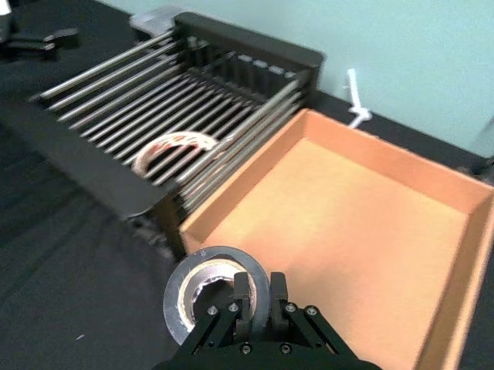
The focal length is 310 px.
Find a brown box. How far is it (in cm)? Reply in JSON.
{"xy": [378, 233], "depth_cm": 27.7}
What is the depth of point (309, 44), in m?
0.415
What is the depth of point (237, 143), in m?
0.267
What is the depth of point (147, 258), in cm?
26.6
